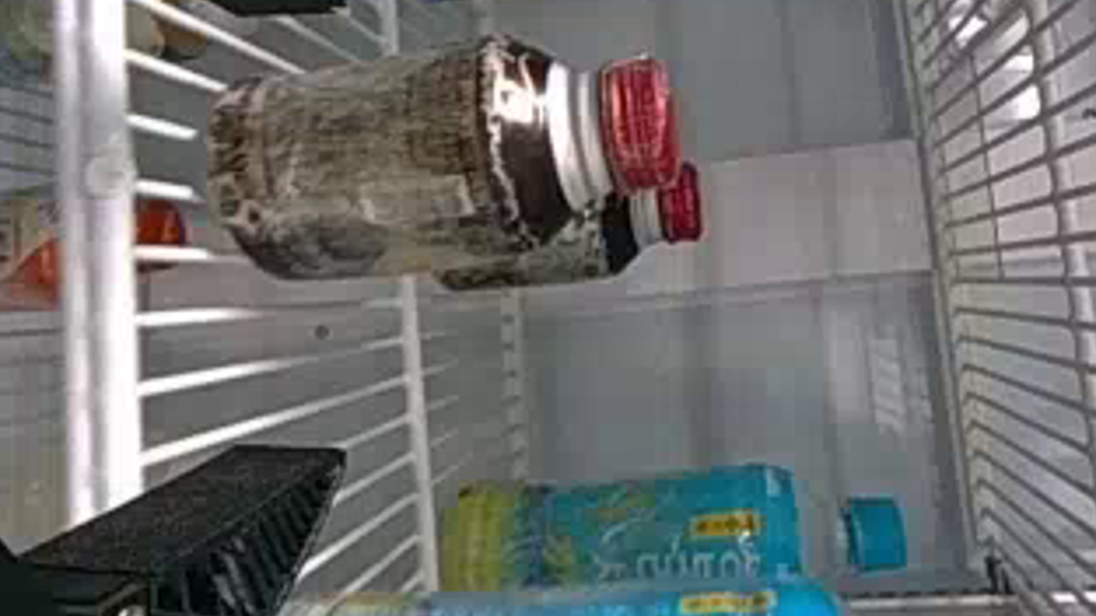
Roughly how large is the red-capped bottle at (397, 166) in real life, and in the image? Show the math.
Real size ≈ 12.8 cm
Edges: (210, 198), (673, 120)
Size in the image = √((673 − 210)² + (198 − 120)²) = 470 px
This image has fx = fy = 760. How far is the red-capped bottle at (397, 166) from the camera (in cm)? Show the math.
Depth = focal length × real size / size in the image = 760 × 12.8 / 470 = 20.7 cm
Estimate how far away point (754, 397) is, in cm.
50.0
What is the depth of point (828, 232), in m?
0.48
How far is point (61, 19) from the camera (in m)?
0.18
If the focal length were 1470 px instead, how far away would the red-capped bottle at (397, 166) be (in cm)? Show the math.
Depth = focal length × real size / size in the image = 1470 × 12.8 / 470 = 40.0 cm
